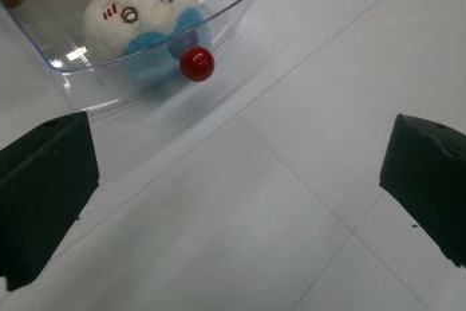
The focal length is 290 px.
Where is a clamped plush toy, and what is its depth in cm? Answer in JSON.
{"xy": [135, 18], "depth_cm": 14.0}
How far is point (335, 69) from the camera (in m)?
0.20
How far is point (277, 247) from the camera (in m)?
0.15
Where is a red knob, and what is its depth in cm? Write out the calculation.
Pixel: (197, 60)
Edges: (197, 47), (197, 81)
Apparent span = 81 - 47 = 34 px
Real span: about 1.6 cm
Distance = focal length * real span / apparent span = 290 * 1.6 / 34 = 13.6 cm
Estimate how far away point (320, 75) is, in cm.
19.5
